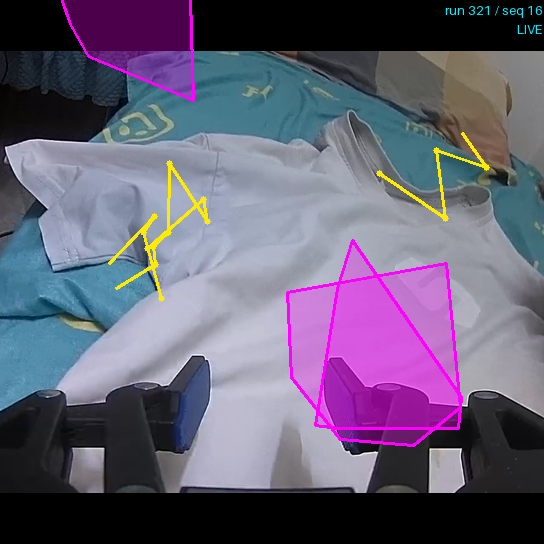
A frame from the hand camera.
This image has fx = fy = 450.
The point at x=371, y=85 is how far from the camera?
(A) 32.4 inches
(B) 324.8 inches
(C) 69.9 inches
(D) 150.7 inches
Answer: (A) 32.4 inches
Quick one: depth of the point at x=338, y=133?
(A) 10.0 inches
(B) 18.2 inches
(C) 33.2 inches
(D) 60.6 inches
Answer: (B) 18.2 inches
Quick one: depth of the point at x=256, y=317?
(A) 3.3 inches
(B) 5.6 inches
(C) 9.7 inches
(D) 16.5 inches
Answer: (C) 9.7 inches
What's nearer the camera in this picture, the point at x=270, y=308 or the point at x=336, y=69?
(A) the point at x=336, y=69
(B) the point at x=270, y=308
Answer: (B) the point at x=270, y=308
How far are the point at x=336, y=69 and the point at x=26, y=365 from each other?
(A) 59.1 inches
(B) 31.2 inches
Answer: (B) 31.2 inches
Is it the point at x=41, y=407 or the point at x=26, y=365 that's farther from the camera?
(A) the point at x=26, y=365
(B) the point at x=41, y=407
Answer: (A) the point at x=26, y=365
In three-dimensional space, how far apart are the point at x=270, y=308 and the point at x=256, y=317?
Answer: 0.5 inches
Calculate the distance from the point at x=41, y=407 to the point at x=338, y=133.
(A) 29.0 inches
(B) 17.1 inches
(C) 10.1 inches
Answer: (B) 17.1 inches
